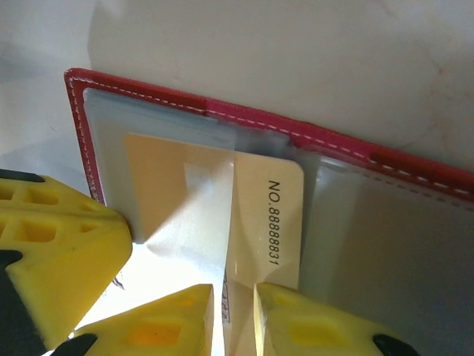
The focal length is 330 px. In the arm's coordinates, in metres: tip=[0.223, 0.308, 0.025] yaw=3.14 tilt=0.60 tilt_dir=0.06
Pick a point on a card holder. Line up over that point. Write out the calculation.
Card holder: pixel (257, 117)
Going straight down, the gripper lands at: (245, 288)
Offset right in the picture: about -0.001 m
Offset up in the picture: about 0.051 m
Picture right, in the arm's axes = (cos(yaw), sin(yaw)) = (cos(3.14), sin(3.14)) = (-1.000, 0.002)
Picture up, in the arm's axes = (-sin(yaw), cos(yaw)) = (-0.002, -1.000)
Move = offset right * picture right + offset up * picture up = -0.001 * (-1.000, 0.002) + 0.051 * (-0.002, -1.000) = (0.001, -0.051) m
Goal = tip + move = (0.223, 0.308) + (0.001, -0.051) = (0.224, 0.257) m
Distance to move = sqrt(0.001^2 + (-0.051)^2) = 0.051 m
Already lined up (within 0.02 m)? 0.051 >= 0.02, so no
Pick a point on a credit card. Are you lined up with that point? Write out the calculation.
Credit card: pixel (270, 224)
Going straight down, the gripper lands at: (245, 288)
Offset right in the picture: about 0.006 m
Offset up in the picture: about 0.025 m
Picture right, in the arm's axes = (cos(yaw), sin(yaw)) = (cos(3.14), sin(3.14)) = (-1.000, 0.002)
Picture up, in the arm's axes = (-sin(yaw), cos(yaw)) = (-0.002, -1.000)
Move = offset right * picture right + offset up * picture up = 0.006 * (-1.000, 0.002) + 0.025 * (-0.002, -1.000) = (-0.006, -0.025) m
Goal = tip + move = (0.223, 0.308) + (-0.006, -0.025) = (0.217, 0.283) m
Distance to move = sqrt((-0.006)^2 + (-0.025)^2) = 0.026 m
Lined up (within 0.02 m)? 0.026 >= 0.02, so no
